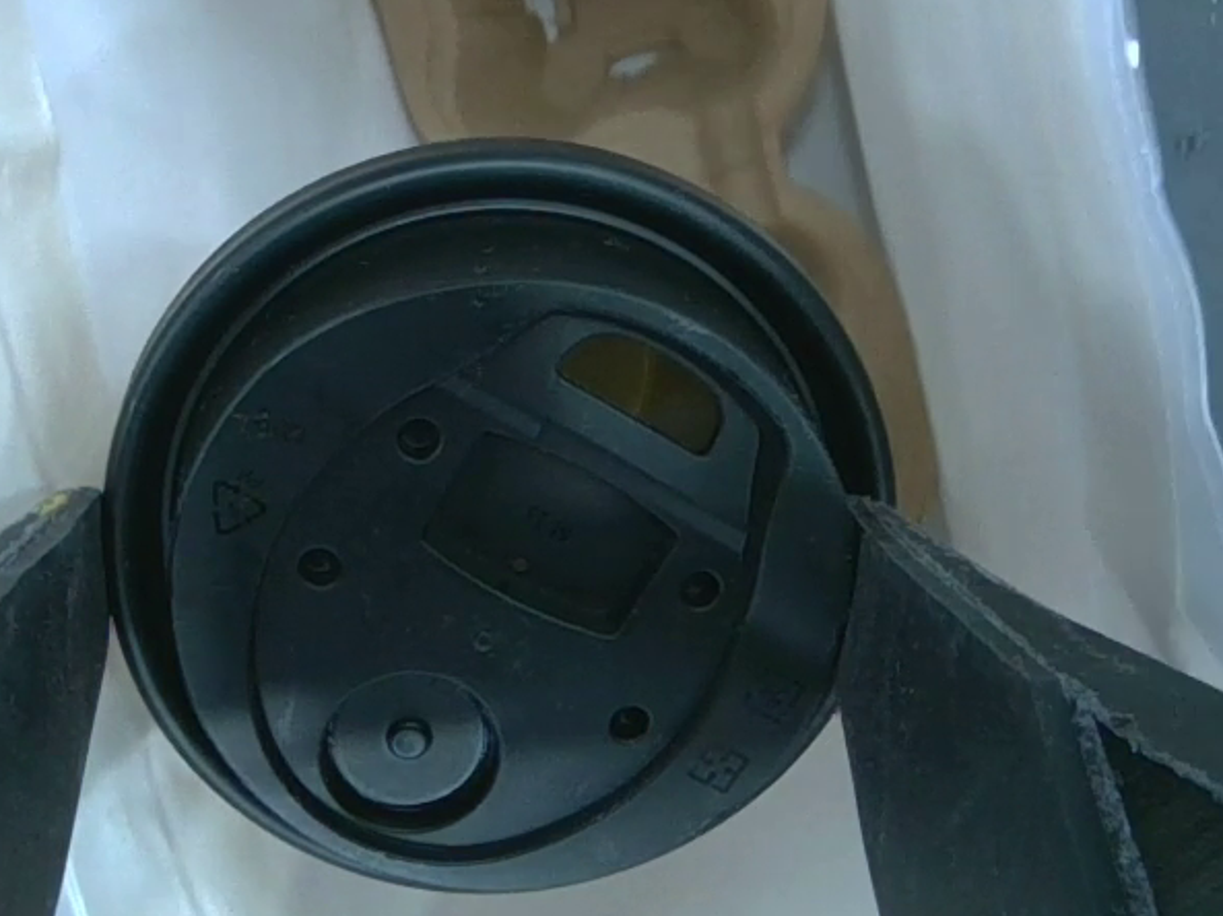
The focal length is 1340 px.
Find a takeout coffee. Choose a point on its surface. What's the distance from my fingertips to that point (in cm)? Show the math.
Where the fingertips would meet: pixel (476, 543), depth ≈ 14.9 cm
Takeout coffee: pixel (483, 514), depth ≈ 13.6 cm
Forward = object depth − fingertip depth = 13.6 − 14.9 = -1.3 cm
Right of the fingertips ≈ 0.1 cm
Down from the fingertips ≈ -0.4 cm
Straight-line distance = √(forward² + right² + down²) = √((-1.3)² + 0.1² + (-0.4)²) = 1.4 cm
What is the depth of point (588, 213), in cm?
13.9
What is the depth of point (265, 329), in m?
0.14
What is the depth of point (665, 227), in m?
0.14
